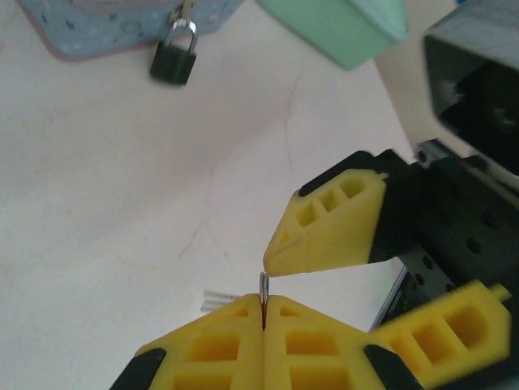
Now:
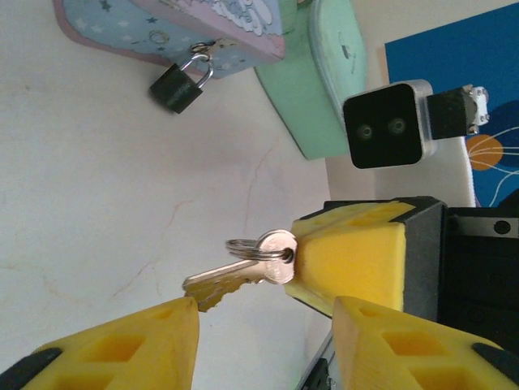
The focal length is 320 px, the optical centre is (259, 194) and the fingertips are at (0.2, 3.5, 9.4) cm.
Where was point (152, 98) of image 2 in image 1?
[156, 81]
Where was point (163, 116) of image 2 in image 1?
[173, 92]
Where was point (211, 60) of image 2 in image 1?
[191, 22]
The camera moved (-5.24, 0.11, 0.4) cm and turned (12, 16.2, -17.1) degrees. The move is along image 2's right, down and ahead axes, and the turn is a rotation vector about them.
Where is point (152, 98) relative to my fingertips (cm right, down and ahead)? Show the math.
In image 1: (156, 81)
Lens distortion: small
Without the rotation = (156, 81) rotated by (-12, -16.2, 17.1) degrees = (88, 102)
Parallax in x = 88 - 152 = -64 px
Pixels from centre = 88 - 259 = -171 px
Depth = (focal length × move right - pixels from centre × move ahead) / parallax = (320 × (-5.24) - (-171) × 0.4) / (-64) = (-1676.8 - (-68.4)) / (-64) = -1608.4 / (-64) = 25.1 cm
Right of the camera ≈ -8.6 cm
Down from the camera ≈ -7.6 cm
Offset = (right, down, depth) - fingertips = (-8.6, -7.6, 25.1) - (0.2, 3.5, 9.4) = (-8.8, -11.1, 15.7) cm
Would the fingertips close on that exact spot? no
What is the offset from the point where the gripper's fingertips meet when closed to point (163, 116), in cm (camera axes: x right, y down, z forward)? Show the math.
In image 1: (173, 92)
Lens distortion: small
Without the rotation = (173, 92) rotated by (-12, -16.2, 17.1) degrees = (102, 119)
Parallax in x = 102 - 163 = -61 px
Pixels from centre = 102 - 259 = -157 px
Depth = (focal length × move right - pixels from centre × move ahead) / parallax = (320 × (-5.24) - (-157) × 0.4) / (-61) = (-1676.8 - (-62.8)) / (-61) = -1614 / (-61) = 26.5 cm
Right of the camera = (x - centre x) × depth / focal length = (163 - 259) × 26.5 / 320 = -8.0 cm
Down from the camera = (y - centre y) × depth / focal length = (116 - 194) × 26.5 / 320 = -6.5 cm
Offset = (right, down, depth) - fingertips = (-8.0, -6.5, 26.5) - (0.2, 3.5, 9.4) = (-8.2, -10.0, 17.1) cm
Would the fingertips close on that exact spot? no
